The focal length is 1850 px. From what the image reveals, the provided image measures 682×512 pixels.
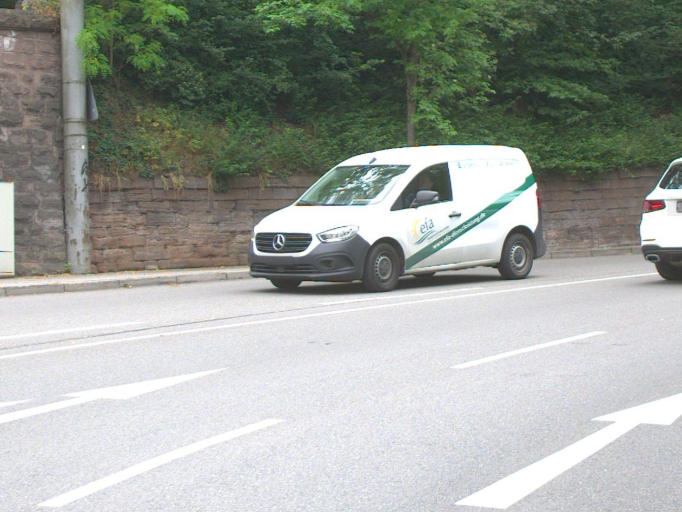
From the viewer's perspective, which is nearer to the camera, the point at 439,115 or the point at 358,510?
the point at 358,510

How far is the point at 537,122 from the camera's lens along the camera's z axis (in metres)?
35.8

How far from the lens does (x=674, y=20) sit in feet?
130

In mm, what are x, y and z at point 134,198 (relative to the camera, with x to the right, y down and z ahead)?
(-3288, -909, 29476)

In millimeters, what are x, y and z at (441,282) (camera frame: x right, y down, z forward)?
(1340, 349, 24744)

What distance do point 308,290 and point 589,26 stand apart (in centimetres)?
1583

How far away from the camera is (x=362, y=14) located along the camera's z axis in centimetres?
3322

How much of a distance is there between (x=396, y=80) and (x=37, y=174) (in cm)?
986

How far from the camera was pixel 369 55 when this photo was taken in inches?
1355

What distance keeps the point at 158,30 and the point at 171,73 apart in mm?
742

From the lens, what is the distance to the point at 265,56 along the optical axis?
33.0 metres

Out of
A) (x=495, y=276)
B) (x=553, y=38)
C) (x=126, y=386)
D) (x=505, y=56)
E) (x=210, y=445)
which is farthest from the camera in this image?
(x=553, y=38)

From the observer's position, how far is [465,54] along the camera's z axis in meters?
33.9

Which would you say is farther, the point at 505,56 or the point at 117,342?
the point at 505,56

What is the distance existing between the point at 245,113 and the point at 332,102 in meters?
2.10

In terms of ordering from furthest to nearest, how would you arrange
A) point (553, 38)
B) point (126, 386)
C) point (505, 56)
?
1. point (553, 38)
2. point (505, 56)
3. point (126, 386)

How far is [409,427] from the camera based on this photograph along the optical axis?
11335mm

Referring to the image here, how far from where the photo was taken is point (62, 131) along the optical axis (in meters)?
28.3

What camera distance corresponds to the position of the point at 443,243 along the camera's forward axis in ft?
76.9

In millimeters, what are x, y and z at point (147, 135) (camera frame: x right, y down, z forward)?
(-3136, -1945, 29979)

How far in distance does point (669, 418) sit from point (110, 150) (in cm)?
1871

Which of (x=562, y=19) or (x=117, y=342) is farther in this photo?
(x=562, y=19)

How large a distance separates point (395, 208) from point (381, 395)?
10113 mm
